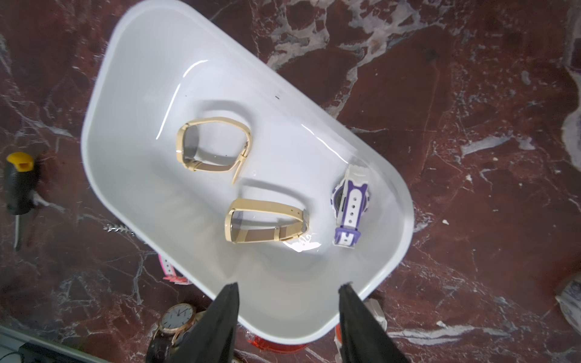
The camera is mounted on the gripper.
### Estimate depth: the purple-and-white watch located at (349,195). Report lengths in millimeters. Format: JSON
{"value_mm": 159}

### The length of the purple-and-white watch located at (349,195) is what in millimeters? Format: JSON
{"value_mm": 63}

